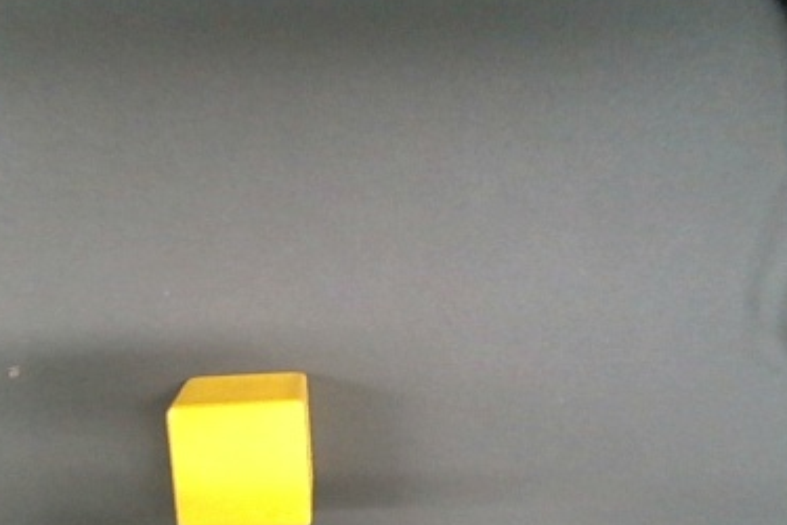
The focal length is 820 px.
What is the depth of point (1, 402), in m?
0.347
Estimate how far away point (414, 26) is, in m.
0.310
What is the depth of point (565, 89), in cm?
31.2
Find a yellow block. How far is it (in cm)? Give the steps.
Pixel: (242, 469)
Edge pixels: (171, 456), (312, 450)
Size in pixels = √((312 − 171)² + (456 − 450)²) = 141 px
Real size ≈ 5.1 cm
Depth = focal length × real size ÷ size in pixels = 820 × 5.1 ÷ 141 = 29.7 cm
